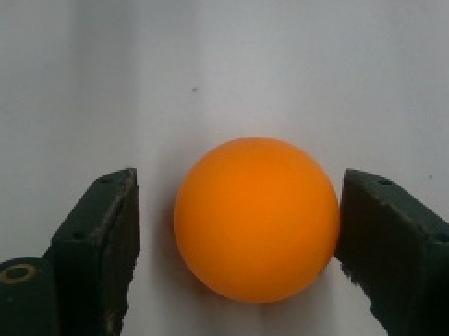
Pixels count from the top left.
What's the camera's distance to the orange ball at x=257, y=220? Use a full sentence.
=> The estimated depth of the orange ball at x=257, y=220 from the camera is 8.7cm.
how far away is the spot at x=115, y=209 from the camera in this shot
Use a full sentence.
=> The distance between the lens and the spot at x=115, y=209 is 7.6cm.
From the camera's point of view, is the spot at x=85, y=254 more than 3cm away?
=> yes
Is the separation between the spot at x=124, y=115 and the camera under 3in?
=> no
